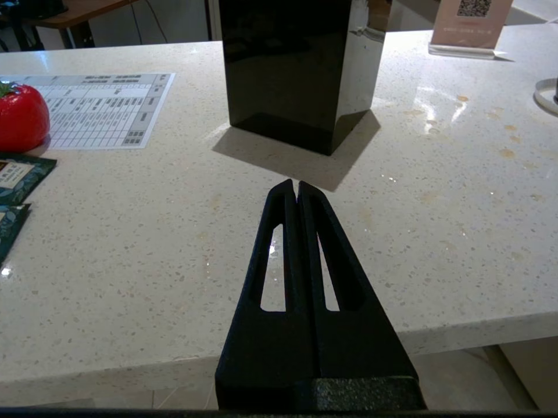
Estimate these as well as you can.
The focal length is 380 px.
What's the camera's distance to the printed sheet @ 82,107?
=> 482 millimetres.
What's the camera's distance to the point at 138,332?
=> 246 millimetres.
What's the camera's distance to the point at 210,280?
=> 280 millimetres.
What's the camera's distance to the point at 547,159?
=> 418 millimetres.
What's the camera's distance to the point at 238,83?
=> 411 millimetres.
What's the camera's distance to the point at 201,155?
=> 405 millimetres.
